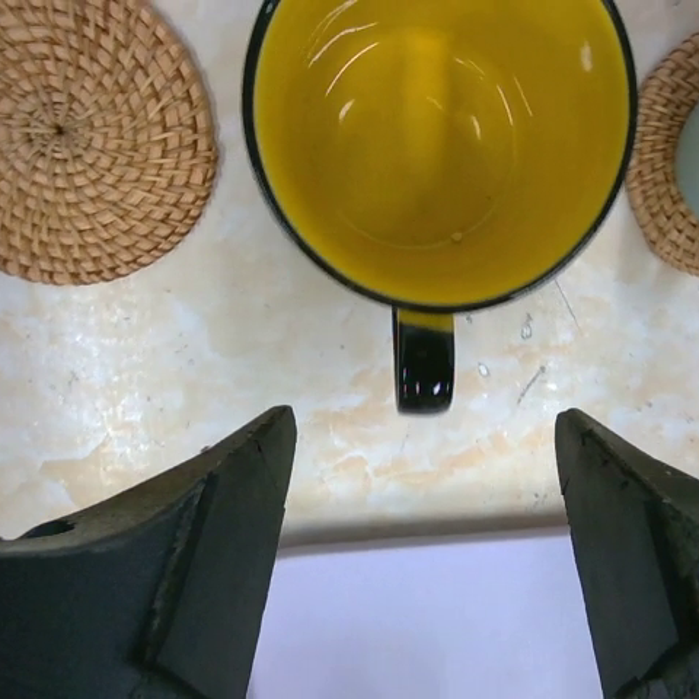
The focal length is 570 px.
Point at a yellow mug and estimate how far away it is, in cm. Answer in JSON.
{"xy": [437, 139], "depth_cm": 20.8}
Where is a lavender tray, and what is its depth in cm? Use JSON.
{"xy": [430, 612], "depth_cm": 26.3}
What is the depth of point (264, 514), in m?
0.124
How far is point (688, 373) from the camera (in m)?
0.250
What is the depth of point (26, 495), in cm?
23.1
